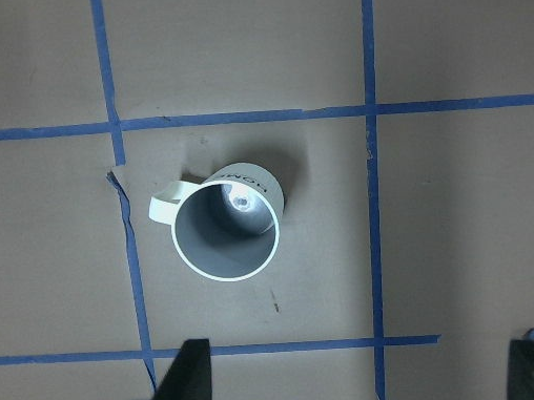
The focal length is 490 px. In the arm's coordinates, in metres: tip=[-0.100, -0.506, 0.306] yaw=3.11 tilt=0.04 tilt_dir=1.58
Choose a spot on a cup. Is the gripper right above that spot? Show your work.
Cup: pixel (223, 218)
Where the gripper would land: (332, 184)
Offset right in the image ≈ -0.106 m
Offset up in the image ≈ -0.029 m
Image right, in the arm's axes = (cos(yaw), sin(yaw)) = (cos(3.11), sin(3.11)) = (-1.000, 0.032)
Image up, in the arm's axes = (-sin(yaw), cos(yaw)) = (-0.032, -1.000)
Move = offset right × image right + offset up × image up = -0.106 × (-1.000, 0.032) + (-0.029) × (-0.032, -1.000) = (0.107, 0.026) m
Target = tip + move = (-0.100, -0.506) + (0.107, 0.026) = (0.007, -0.480) m
Length of the move = √(0.107² + 0.026²) = 0.110 m
Lined up (within 0.02 m)? 0.110 ≥ 0.02, so no
